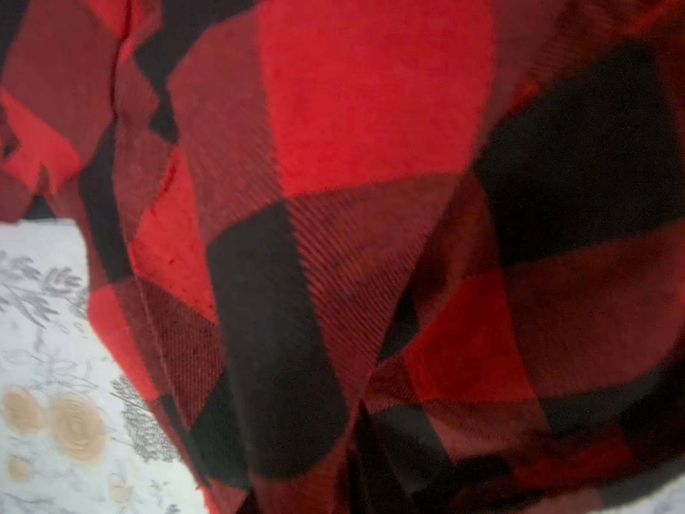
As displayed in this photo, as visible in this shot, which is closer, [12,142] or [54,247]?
[12,142]

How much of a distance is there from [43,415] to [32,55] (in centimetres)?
18.0

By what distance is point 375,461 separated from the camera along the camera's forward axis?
0.224 feet

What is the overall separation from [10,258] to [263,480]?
19.5 centimetres

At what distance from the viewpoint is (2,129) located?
4.53 inches

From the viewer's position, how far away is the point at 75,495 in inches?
6.52

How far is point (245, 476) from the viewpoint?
88 millimetres

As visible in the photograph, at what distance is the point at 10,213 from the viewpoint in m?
0.137

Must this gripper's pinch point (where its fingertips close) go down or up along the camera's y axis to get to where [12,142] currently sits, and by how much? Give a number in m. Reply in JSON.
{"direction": "up", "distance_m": 0.096}

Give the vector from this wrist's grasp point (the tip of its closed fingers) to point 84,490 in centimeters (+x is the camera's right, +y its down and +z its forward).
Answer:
(-14.6, 8.0, 6.9)

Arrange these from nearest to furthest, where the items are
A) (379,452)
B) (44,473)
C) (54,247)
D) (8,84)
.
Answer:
1. (379,452)
2. (8,84)
3. (54,247)
4. (44,473)

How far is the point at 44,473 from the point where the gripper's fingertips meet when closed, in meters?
0.202

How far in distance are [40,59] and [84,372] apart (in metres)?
0.142

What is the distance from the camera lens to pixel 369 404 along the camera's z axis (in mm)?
110

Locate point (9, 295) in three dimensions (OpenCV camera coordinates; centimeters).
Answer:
(-18.9, 2.0, 15.3)

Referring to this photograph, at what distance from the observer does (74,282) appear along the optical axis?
146 mm

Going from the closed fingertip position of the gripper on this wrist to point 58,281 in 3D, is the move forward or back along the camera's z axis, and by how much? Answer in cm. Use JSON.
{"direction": "forward", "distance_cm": 5.2}

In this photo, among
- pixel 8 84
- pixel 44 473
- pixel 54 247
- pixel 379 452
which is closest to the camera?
pixel 379 452

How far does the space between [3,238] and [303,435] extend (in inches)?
8.03

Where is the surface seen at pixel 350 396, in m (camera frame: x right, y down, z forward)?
(0.002, 0.030, 0.066)

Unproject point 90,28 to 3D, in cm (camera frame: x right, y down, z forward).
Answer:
(-8.8, -7.4, 9.4)

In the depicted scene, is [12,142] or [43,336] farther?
[43,336]

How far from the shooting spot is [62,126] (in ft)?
0.348

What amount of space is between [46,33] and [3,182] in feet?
0.254

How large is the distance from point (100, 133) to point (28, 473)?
20.7 centimetres

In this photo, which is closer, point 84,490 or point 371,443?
point 371,443

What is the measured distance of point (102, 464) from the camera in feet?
0.522
